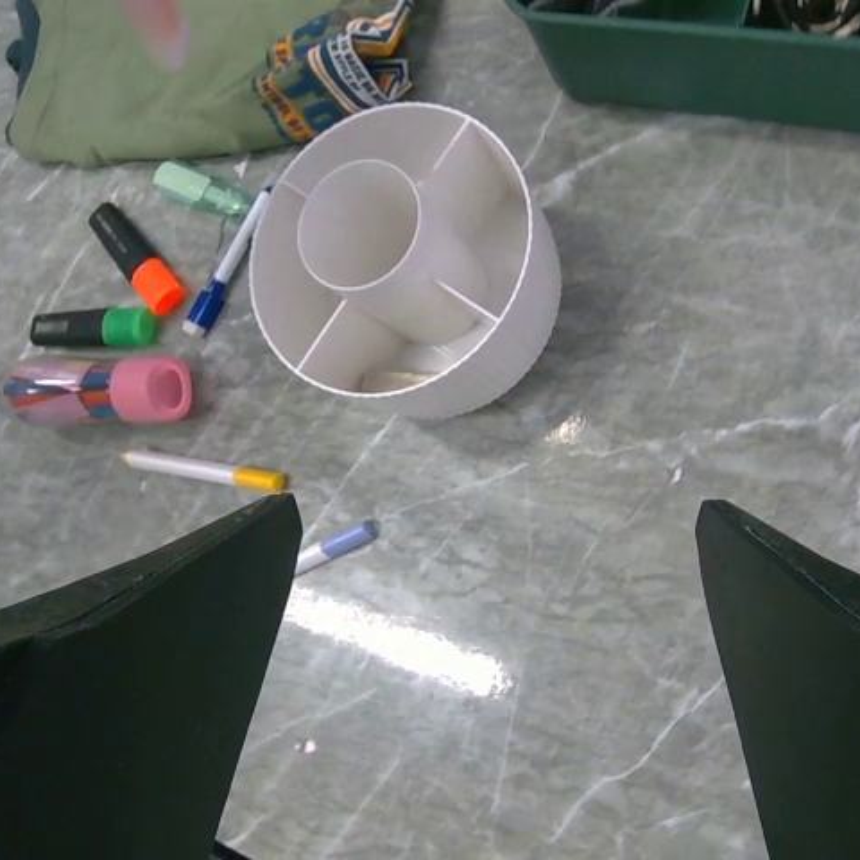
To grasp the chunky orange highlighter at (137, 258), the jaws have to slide left.
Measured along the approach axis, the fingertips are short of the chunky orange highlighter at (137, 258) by 12in.
